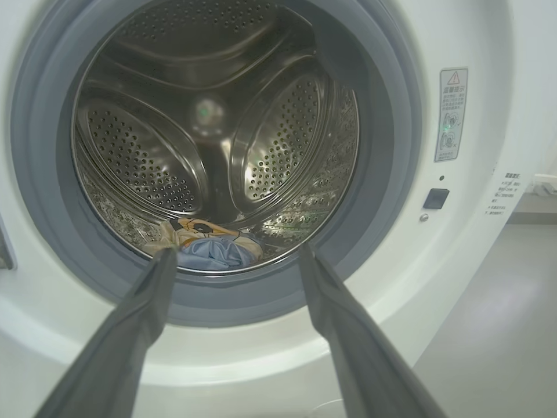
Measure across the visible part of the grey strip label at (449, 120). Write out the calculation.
Actual size ~ 7.8 cm
Edge pixels: (447, 160), (454, 68)
Size in the image = sqrt((454 - 447)**2 + (160 - 68)**2) = 92 px
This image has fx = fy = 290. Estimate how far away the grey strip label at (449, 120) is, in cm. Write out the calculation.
Distance = focal length * actual size / size in the image = 290 * 7.8 / 92 = 24.6 cm
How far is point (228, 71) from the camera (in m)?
0.465
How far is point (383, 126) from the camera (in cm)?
23.8
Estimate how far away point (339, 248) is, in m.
0.305
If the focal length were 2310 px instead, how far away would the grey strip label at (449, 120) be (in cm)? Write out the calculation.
Distance = focal length * actual size / size in the image = 2310 * 7.8 / 92 = 195.8 cm
